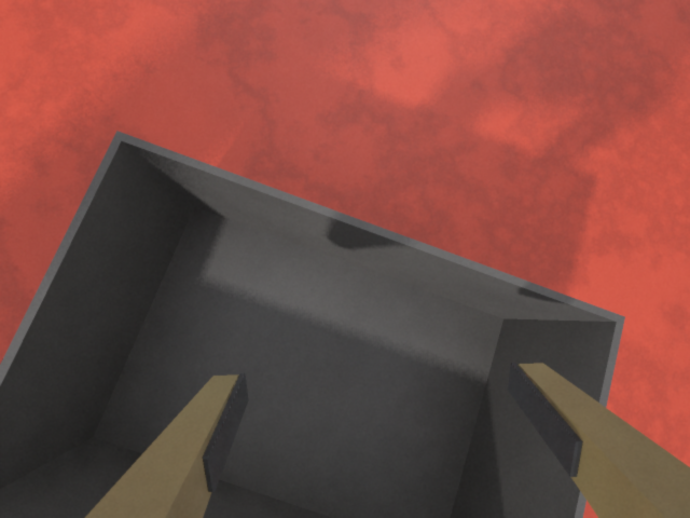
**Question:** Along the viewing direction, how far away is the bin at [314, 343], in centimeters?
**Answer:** Roughly 21.7 cm

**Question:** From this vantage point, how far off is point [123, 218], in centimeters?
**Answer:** Roughly 15.7 cm

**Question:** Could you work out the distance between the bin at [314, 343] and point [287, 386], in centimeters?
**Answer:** Roughly 2.9 cm

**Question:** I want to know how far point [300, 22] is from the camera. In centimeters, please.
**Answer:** Roughly 25.1 cm

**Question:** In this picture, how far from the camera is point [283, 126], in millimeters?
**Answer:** Roughly 239 mm

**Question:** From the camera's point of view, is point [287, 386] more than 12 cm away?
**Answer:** Yes

